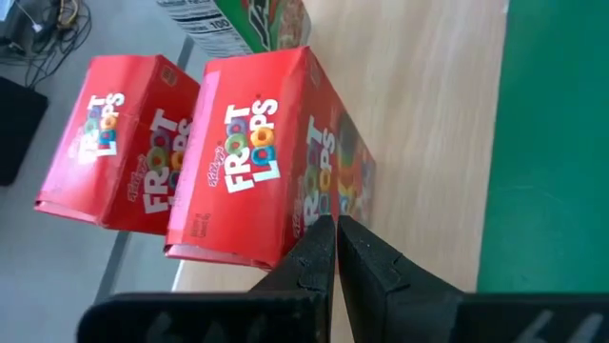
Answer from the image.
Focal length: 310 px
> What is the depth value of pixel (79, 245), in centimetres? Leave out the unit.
150.6
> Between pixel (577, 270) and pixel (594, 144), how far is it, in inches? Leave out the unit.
3.3
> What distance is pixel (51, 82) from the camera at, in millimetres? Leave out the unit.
1998
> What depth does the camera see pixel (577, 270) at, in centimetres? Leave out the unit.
18.7
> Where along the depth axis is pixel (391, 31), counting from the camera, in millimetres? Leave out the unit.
227
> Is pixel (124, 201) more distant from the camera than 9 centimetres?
Yep.
